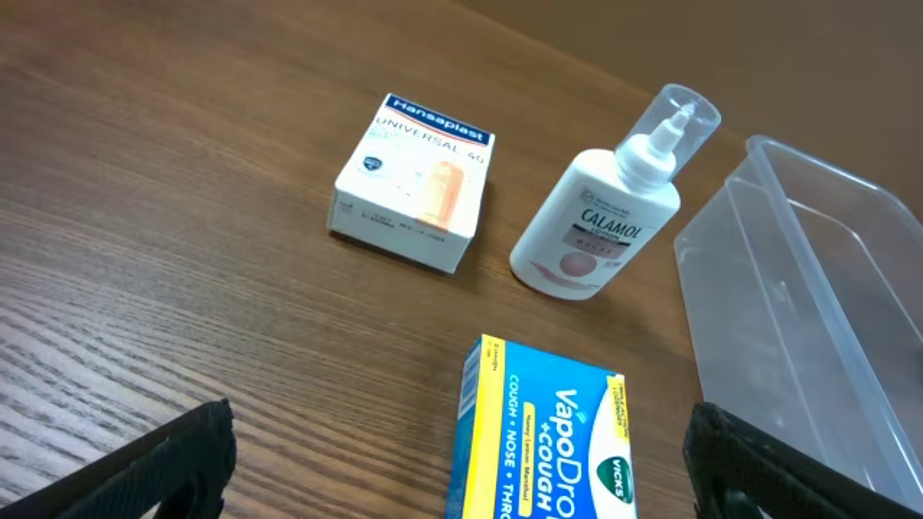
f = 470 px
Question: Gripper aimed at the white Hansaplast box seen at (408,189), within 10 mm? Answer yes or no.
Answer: no

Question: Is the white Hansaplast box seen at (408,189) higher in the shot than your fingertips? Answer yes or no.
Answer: yes

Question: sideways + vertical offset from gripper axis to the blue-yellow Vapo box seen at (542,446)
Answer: right 36 mm, down 90 mm

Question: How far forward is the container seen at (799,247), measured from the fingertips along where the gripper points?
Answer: about 156 mm

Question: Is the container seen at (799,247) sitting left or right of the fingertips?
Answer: right

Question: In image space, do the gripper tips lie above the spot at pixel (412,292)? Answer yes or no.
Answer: no

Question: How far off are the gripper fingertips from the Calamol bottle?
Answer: about 174 mm

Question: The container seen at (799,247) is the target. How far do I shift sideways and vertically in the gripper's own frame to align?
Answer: right 181 mm, down 31 mm

